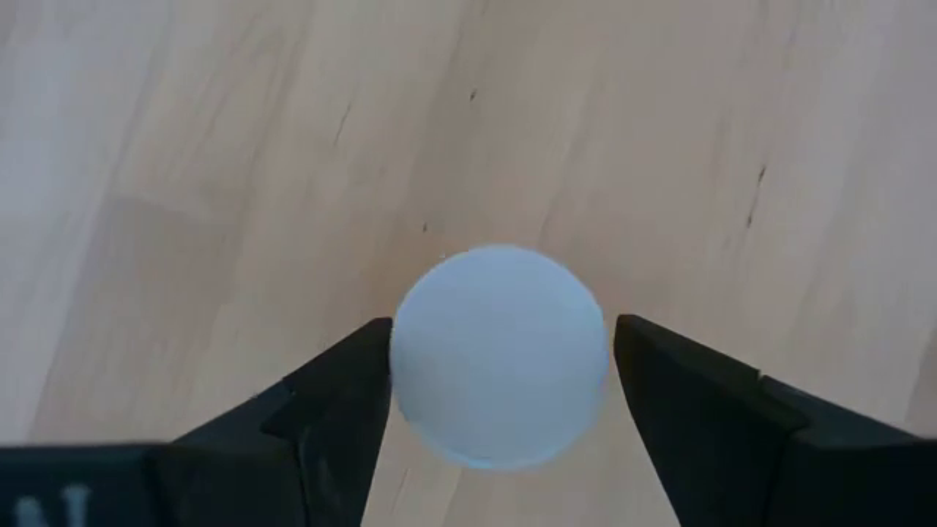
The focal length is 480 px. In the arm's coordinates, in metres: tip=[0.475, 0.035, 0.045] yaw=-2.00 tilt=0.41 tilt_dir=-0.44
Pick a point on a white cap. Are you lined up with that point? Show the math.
White cap: at (499, 356)
Where the gripper would land: (512, 341)
Error right in the picture ≈ -0.004 m
Error up in the picture ≈ -0.001 m
Picture right, in the arm's axes = (cos(yaw), sin(yaw)) = (cos(-2.00), sin(-2.00)) = (-0.416, -0.909)
Picture up, in the arm's axes = (-sin(yaw), cos(yaw)) = (0.909, -0.416)
Move = error right × picture right + error up × picture up = -0.004 × (-0.416, -0.909) + (-0.001) × (0.909, -0.416) = (0.001, 0.004) m
New position = tip + move = (0.475, 0.035) + (0.001, 0.004) = (0.476, 0.039) m
Distance to move = √(0.001² + 0.004²) = 0.004 m
Lined up (within 0.02 m)? 0.004 < 0.02, so yes
